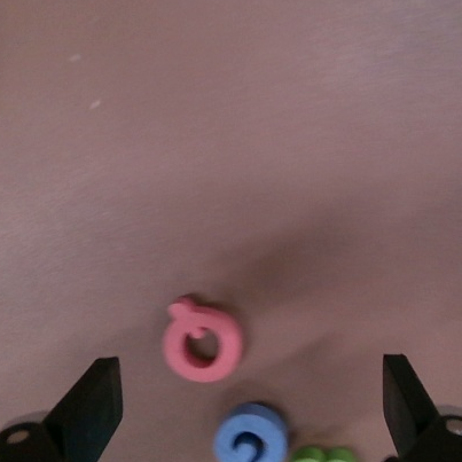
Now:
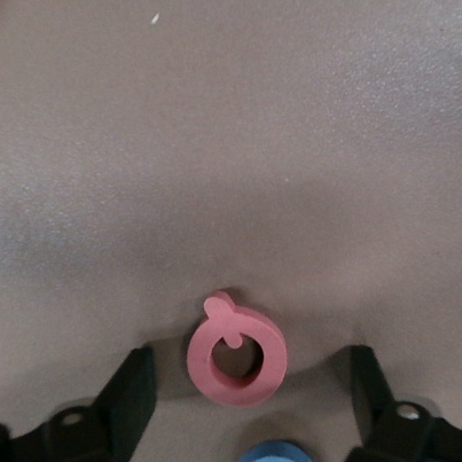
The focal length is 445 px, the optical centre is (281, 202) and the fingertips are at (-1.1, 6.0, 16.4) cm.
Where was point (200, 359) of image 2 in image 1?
[175, 350]
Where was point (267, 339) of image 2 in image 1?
[224, 329]
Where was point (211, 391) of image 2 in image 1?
[188, 372]
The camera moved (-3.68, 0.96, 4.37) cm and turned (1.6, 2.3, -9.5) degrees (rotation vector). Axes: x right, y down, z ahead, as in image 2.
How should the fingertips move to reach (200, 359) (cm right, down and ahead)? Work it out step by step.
Same point in image 1: (175, 350)
Lens distortion: small
Without the rotation = (175, 350) rotated by (-1.6, -2.3, 9.5) degrees = (130, 344)
Shift in x = 130 − 200 = -70 px
Pixels from centre = 130 − 281 = -151 px
Depth = (focal length × move right − pixels from centre × move ahead) / shift = (445 × (-3.68) − (-151) × 4.37) / (-70) = (-1637.6 − (-659.87)) / (-70) = -977.73 / (-70) = 14.0 cm
Right of the camera = (x − centre x) × depth / focal length = (200 − 281) × 14.0 / 445 = -2.5 cm
Down from the camera = (y − centre y) × depth / focal length = (359 − 202) × 14.0 / 445 = 4.9 cm
From the fingertips = (right, down, depth) − fingertips = (-2.5, 4.9, 14.0) − (-1.1, 6.0, 16.4) = (-1.4, -1.1, -2.4) cm
If I closed now, would that point be between the fingertips? maybe
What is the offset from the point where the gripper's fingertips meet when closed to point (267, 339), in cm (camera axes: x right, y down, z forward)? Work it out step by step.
Same point in image 1: (224, 329)
Lens distortion: small
Without the rotation = (224, 329) rotated by (-1.6, -2.3, 9.5) degrees = (184, 331)
Shift in x = 184 − 267 = -83 px
Pixels from centre = 184 − 281 = -97 px
Depth = (focal length × move right − pixels from centre × move ahead) / shift = (445 × (-3.68) − (-97) × 4.37) / (-83) = (-1637.6 − (-423.89)) / (-83) = -1213.71 / (-83) = 14.6 cm
Right of the camera = (x − centre x) × depth / focal length = (267 − 281) × 14.6 / 445 = -0.5 cm
Down from the camera = (y − centre y) × depth / focal length = (339 − 202) × 14.6 / 445 = 4.5 cm
From the fingertips = (right, down, depth) − fingertips = (-0.5, 4.5, 14.6) − (-1.1, 6.0, 16.4) = (0.6, -1.5, -1.8) cm
If I closed now, would that point be between the fingertips? maybe
